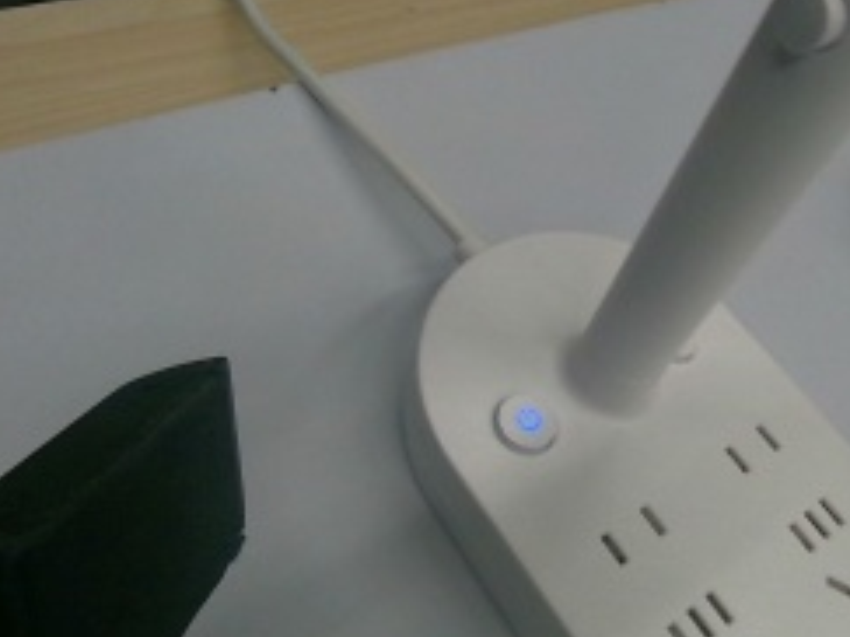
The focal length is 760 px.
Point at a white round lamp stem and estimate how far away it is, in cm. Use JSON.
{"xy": [718, 183], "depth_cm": 13.3}
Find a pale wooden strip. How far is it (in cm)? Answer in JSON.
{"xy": [120, 64], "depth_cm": 28.8}
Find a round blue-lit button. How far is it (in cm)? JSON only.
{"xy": [526, 421], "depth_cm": 18.4}
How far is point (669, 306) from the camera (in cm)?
15.9
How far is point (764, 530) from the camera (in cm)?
18.5
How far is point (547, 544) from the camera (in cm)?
17.1
